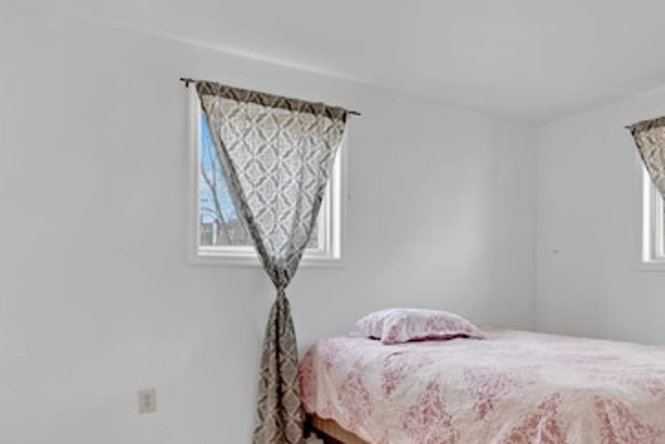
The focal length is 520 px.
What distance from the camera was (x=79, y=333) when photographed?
263 cm

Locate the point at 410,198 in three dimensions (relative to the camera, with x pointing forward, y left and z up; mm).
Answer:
(3638, -551, 155)

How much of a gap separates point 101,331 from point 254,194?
1.06 m

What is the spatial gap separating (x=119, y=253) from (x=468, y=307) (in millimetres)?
2377

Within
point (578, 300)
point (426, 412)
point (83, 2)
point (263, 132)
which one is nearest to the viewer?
point (426, 412)

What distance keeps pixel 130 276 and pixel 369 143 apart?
168 centimetres

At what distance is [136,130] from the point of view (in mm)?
2873

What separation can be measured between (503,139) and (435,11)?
1.81 m

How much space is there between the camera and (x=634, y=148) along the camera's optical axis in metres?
3.52

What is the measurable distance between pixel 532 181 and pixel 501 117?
59 centimetres

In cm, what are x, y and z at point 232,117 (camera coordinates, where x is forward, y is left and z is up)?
(306, 54, 56)

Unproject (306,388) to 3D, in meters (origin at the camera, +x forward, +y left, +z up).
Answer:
(3.02, 0.15, -0.98)

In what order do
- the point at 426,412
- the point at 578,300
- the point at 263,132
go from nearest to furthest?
1. the point at 426,412
2. the point at 263,132
3. the point at 578,300

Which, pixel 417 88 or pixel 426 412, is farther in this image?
pixel 417 88

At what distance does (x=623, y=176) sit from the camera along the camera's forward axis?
3.56 m

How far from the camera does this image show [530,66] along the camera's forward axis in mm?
3129

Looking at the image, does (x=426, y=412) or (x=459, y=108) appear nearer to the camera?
(x=426, y=412)

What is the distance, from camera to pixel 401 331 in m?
2.80

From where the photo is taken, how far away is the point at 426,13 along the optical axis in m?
2.58

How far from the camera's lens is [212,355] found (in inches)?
115

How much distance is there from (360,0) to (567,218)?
2.43 meters

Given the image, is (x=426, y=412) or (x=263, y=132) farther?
(x=263, y=132)

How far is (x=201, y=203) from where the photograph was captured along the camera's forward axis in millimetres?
3033
